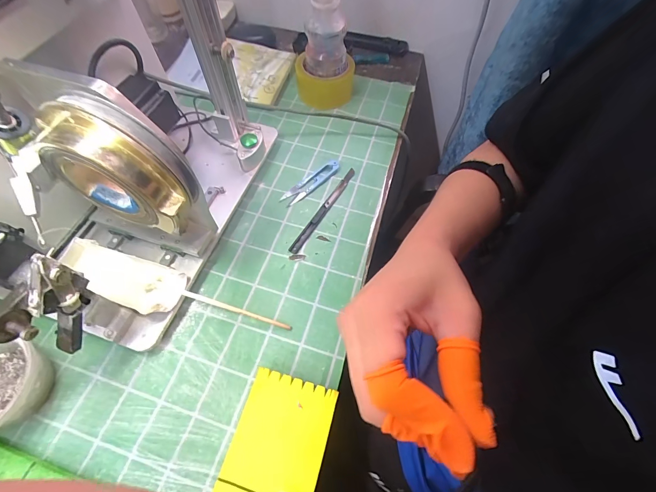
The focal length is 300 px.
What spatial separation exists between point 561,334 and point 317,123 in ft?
1.385

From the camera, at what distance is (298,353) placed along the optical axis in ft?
1.079

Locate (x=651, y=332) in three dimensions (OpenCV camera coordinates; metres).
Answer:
(0.174, 0.046, 0.163)

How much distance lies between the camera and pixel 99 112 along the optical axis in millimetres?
212

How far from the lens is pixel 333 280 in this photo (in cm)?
37.2

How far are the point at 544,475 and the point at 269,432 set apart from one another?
0.692ft

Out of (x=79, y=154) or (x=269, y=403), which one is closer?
(x=79, y=154)

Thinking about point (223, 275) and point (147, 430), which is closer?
point (147, 430)

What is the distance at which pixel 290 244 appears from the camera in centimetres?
39.5

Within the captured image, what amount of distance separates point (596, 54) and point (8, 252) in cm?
54.5

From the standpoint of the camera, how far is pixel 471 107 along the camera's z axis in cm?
61.1

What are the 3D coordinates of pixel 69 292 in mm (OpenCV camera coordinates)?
(-206, 37, 242)

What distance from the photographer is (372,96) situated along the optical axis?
1.767 feet

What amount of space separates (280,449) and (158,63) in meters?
0.513

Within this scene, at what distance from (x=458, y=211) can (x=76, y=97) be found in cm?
31.0

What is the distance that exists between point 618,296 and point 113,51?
20.94 inches

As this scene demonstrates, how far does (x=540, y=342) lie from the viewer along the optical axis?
23.9 cm

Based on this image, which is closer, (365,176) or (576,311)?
(576,311)

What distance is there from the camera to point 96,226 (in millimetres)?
374

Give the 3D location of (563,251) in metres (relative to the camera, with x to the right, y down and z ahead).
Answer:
(0.182, 0.004, 0.235)

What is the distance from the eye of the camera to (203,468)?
0.908 ft

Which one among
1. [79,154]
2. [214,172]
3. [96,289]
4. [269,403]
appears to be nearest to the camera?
[79,154]

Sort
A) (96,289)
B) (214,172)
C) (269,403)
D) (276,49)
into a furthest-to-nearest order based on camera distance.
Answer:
1. (276,49)
2. (214,172)
3. (96,289)
4. (269,403)
